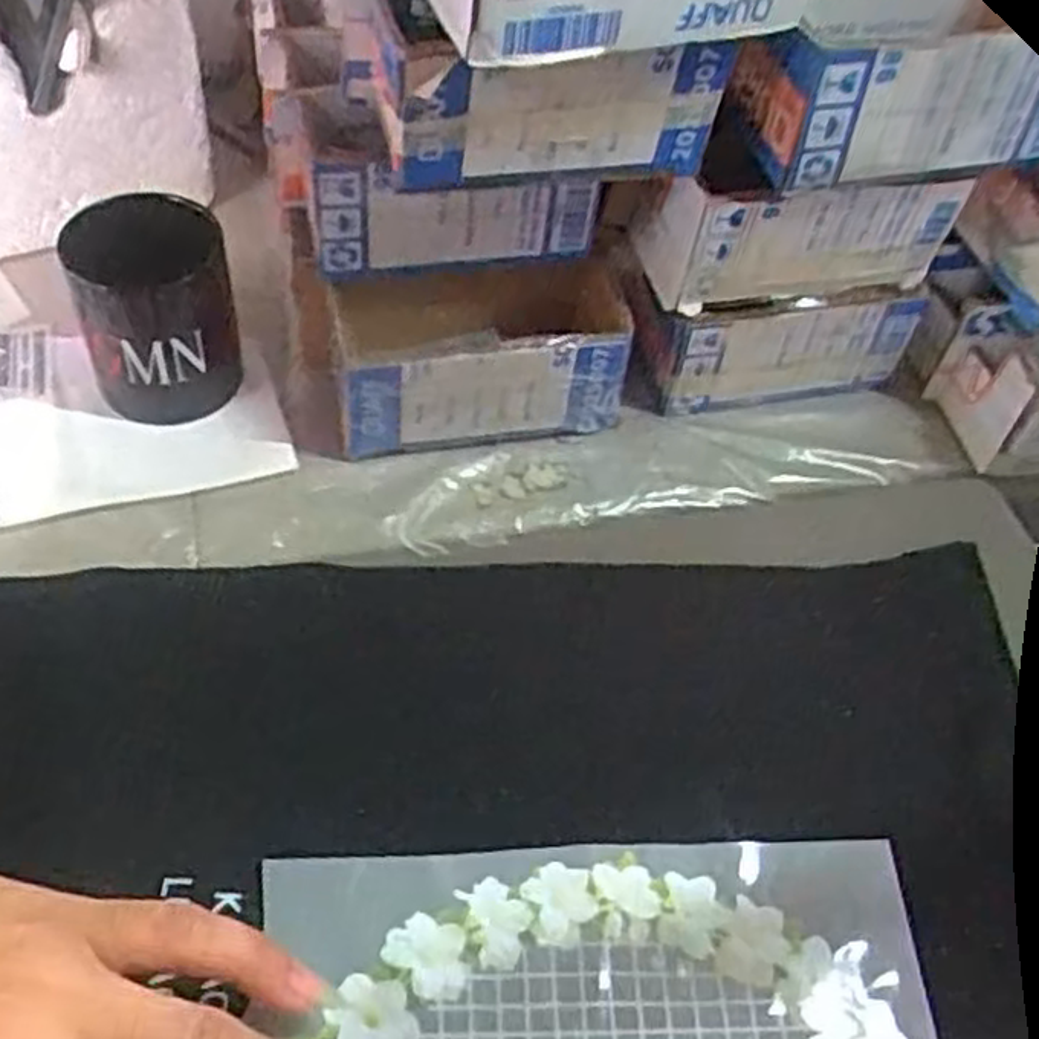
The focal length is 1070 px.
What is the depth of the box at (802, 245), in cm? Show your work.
Edge pixels: (630, 233), (948, 235)
Physical size ~ 17.3 cm
Apparent size = sqrt((948 - 630)**2 + (235 - 233)**2) = 318 px
Distance = focal length * physical size / apparent size = 1070 * 17.3 / 318 = 58.2 cm
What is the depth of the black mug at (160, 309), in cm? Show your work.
Edge pixels: (148, 192), (150, 425)
Physical size ~ 12.9 cm
Apparent size = sqrt((150 - 148)**2 + (425 - 192)**2) = 233 px
Distance = focal length * physical size / apparent size = 1070 * 12.9 / 233 = 59.2 cm
